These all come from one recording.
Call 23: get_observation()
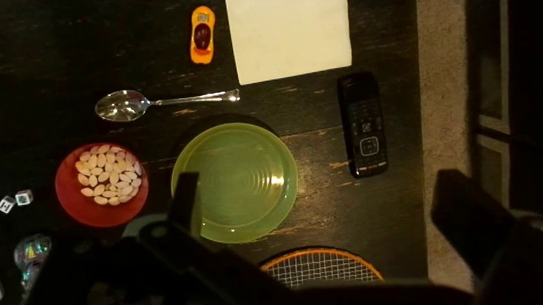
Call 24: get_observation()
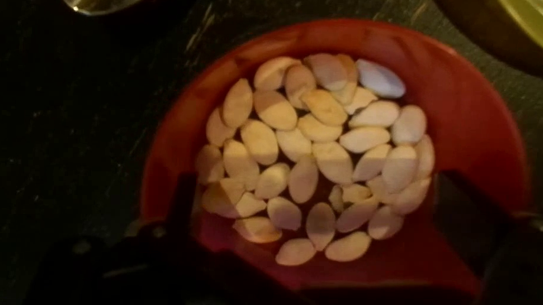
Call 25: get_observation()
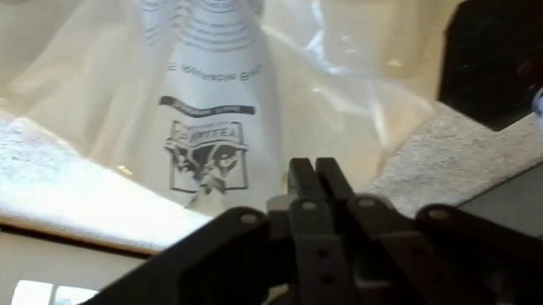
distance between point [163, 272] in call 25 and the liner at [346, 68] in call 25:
4.6 inches.
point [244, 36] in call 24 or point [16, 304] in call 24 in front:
Point [244, 36] in call 24.
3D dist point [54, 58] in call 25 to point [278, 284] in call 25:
6.6 inches.
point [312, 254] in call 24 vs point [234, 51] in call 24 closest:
Point [234, 51] in call 24.
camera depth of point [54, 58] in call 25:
8.5 inches.
